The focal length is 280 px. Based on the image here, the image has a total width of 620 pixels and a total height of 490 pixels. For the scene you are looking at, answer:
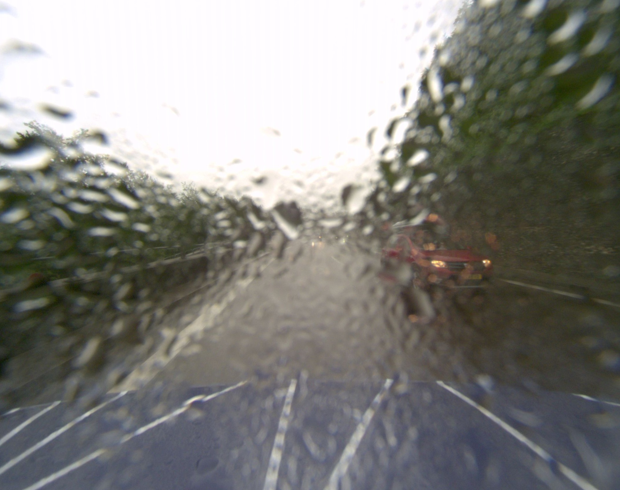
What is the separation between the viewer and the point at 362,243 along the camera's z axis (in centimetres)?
3842

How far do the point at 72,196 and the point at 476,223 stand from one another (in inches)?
1295

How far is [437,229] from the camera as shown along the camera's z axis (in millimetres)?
17093

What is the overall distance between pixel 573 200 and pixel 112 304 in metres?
12.3

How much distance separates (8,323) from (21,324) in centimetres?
15

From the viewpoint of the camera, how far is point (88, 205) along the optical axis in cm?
3020

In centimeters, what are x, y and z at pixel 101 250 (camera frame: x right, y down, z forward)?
(-2040, 52, 2644)

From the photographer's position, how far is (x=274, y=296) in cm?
780

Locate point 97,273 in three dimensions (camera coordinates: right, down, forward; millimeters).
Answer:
(-21071, 2853, 26837)

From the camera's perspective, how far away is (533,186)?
10664mm

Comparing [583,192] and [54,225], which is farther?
[54,225]

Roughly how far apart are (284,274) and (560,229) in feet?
30.8

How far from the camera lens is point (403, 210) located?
2455 centimetres

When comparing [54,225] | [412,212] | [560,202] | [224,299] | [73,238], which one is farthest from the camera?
[54,225]

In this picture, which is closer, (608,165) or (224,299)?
(224,299)

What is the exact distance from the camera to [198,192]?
6549 centimetres

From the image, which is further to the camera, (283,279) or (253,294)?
(283,279)

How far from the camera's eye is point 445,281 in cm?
851

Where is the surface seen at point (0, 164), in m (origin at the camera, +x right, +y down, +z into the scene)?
(-29.76, -7.67, 25.31)

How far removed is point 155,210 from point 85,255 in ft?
36.8

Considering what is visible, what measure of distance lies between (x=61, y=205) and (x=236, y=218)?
1399 inches

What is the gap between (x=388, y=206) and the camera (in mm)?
29870

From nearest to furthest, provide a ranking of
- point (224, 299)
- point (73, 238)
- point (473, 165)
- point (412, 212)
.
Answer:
point (224, 299) < point (473, 165) < point (412, 212) < point (73, 238)
